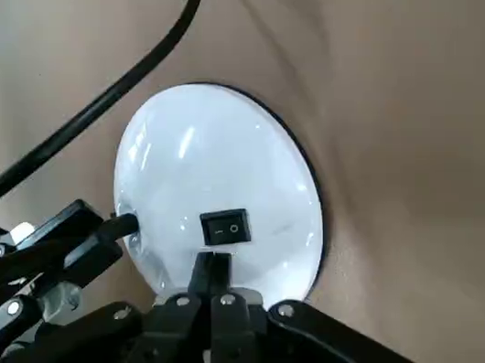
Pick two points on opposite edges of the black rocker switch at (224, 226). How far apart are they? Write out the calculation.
Real size ≈ 1.5 cm
Edge pixels: (223, 211), (227, 243)
Apparent size = sqrt((227 - 223)^2 + (243 - 211)^2) = 32 px
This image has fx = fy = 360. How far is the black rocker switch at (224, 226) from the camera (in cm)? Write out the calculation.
Depth = focal length * real size / apparent size = 360 * 1.5 / 32 = 16.9 cm
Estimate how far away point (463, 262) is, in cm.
13.3
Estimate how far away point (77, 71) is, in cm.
25.7
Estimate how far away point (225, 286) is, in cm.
12.1
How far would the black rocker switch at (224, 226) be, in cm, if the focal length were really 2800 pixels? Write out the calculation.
Depth = focal length * real size / apparent size = 2800 * 1.5 / 32 = 131.2 cm
